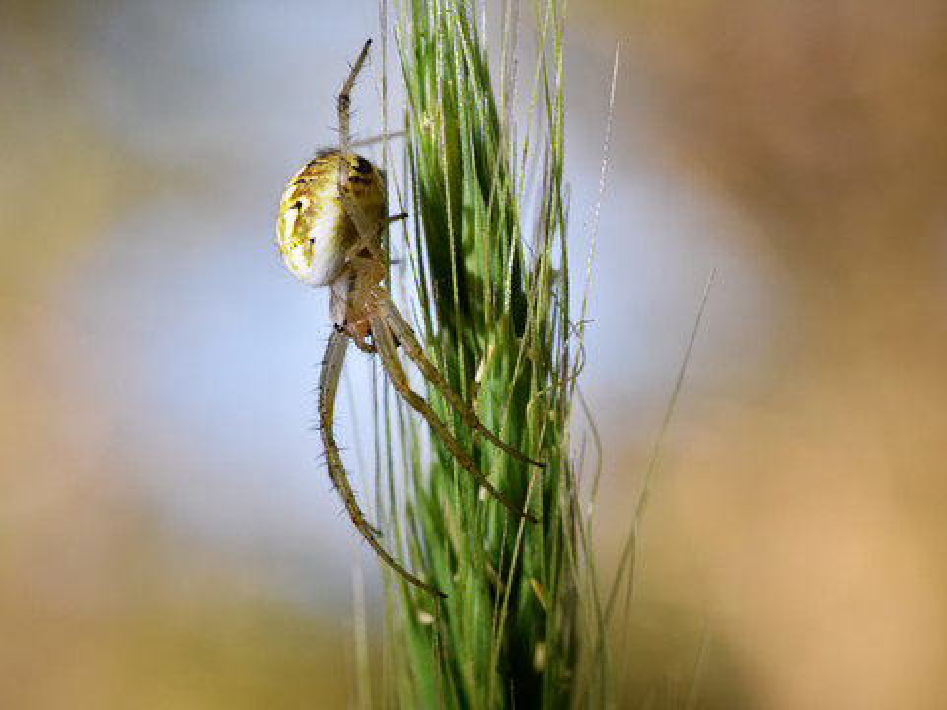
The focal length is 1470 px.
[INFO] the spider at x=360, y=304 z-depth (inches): 3
